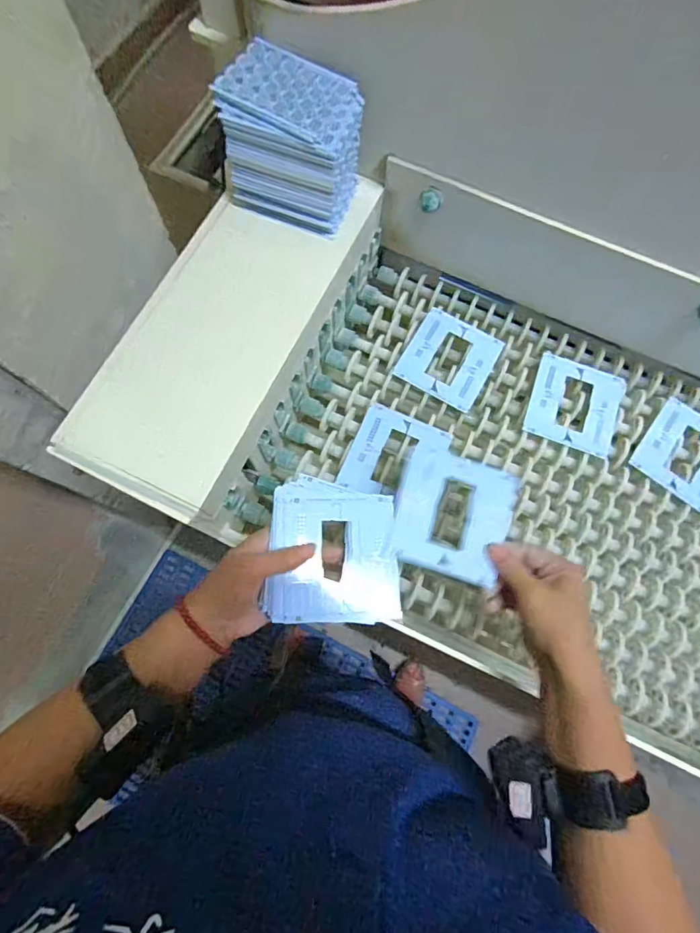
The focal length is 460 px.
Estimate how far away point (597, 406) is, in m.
0.544
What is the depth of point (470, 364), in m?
0.553
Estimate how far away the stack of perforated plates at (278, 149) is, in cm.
45.1
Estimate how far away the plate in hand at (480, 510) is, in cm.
43.3
